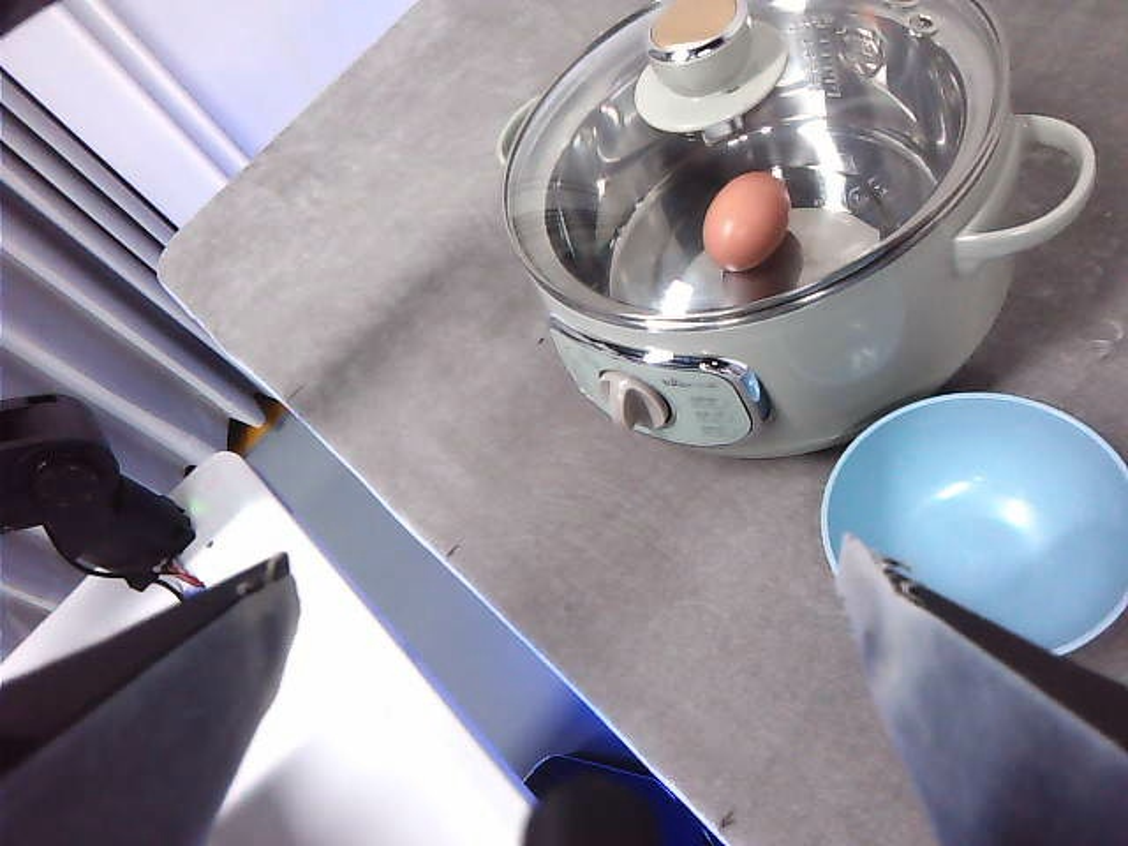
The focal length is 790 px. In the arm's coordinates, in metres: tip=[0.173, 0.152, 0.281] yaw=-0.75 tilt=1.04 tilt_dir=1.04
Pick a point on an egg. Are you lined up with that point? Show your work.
Egg: pixel (746, 219)
Going straight down, the gripper lands at: (786, 836)
Error right in the image ~ 0.031 m (measured in the arm's xy plane; from this camera angle, the point appears left of the landing spot)
Error up in the image ~ 0.275 m
Image right, in the arm's axes = (cos(yaw), sin(yaw)) = (cos(-0.75), sin(-0.75)) = (0.732, -0.682)
Image up, in the arm's axes = (-sin(yaw), cos(yaw)) = (0.682, 0.732)
Move = error right * image right + error up * image up = 0.031 * (0.732, -0.682) + 0.275 * (0.682, 0.732) = (0.210, 0.180) m
Goal = tip + move = (0.173, 0.152) + (0.210, 0.180) = (0.383, 0.332) m
Distance to move = sqrt(0.210**2 + 0.180**2) = 0.277 m
Lined up (within 0.02 m)? 0.277 >= 0.02, so no
